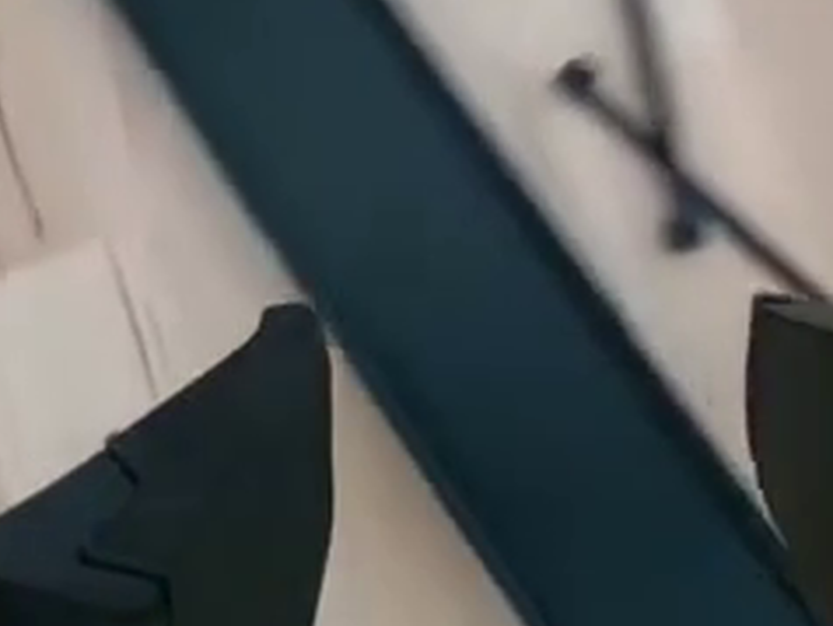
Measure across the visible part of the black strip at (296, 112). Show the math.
Actual span: about 4.8 cm
Opposite edges: (223, 162), (406, 38)
Apparent span = sqrt((406 - 223)^2 + (162 - 38)^2) = 221 px
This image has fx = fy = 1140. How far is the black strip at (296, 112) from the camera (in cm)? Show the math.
Distance = focal length * actual span / apparent span = 1140 * 4.8 / 221 = 24.8 cm
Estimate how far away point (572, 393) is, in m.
0.23
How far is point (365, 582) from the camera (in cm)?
22.8
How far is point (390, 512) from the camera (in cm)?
23.1
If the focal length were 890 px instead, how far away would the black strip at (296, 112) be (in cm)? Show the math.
Distance = focal length * actual span / apparent span = 890 * 4.8 / 221 = 19.3 cm
